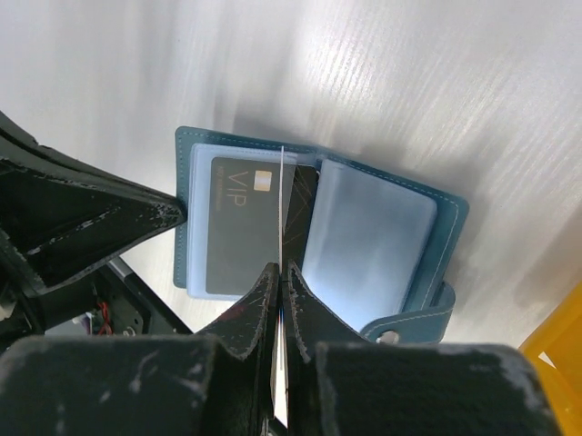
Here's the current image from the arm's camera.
How much extra depth does the point at (147, 60) have over the dark card at (235, 222)?
[A] 136 millimetres
[B] 64 millimetres
[C] 30 millimetres
B
How much extra depth does the point at (30, 312) have over the point at (76, 252)?
[A] 139 millimetres
[B] 277 millimetres
[C] 555 millimetres
A
How much extra depth does the point at (156, 241) have over the point at (301, 254)?
[A] 59 millimetres
[B] 118 millimetres
[C] 83 millimetres
[D] 166 millimetres
B
How far does the point at (263, 147) lie from the point of view of this shot?
[A] 175 millimetres
[B] 255 millimetres
A
please estimate depth for the point at (356, 170)
[A] 626 millimetres
[B] 175 millimetres
[C] 92 millimetres
[D] 331 millimetres
B
Any idea how far the dark card at (235, 222) is from the point at (76, 252)?
[A] 86 millimetres
[B] 54 millimetres
[C] 214 millimetres
[D] 136 millimetres
A
